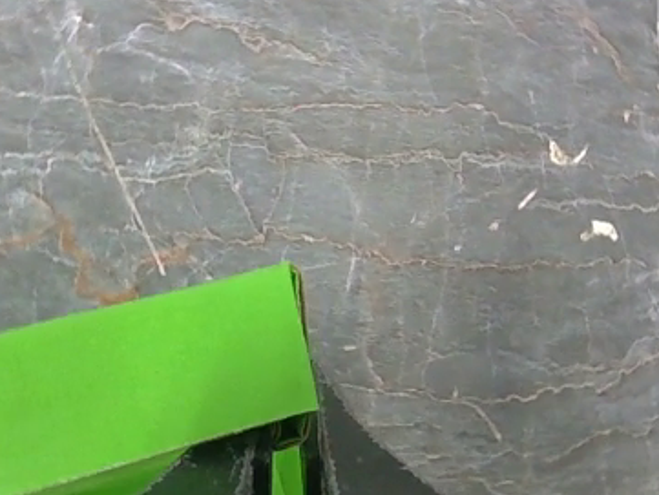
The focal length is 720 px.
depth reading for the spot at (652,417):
189 millimetres
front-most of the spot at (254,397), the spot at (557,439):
The spot at (254,397)
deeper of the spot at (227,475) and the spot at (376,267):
The spot at (376,267)
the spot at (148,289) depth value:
182 millimetres
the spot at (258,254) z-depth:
189 millimetres
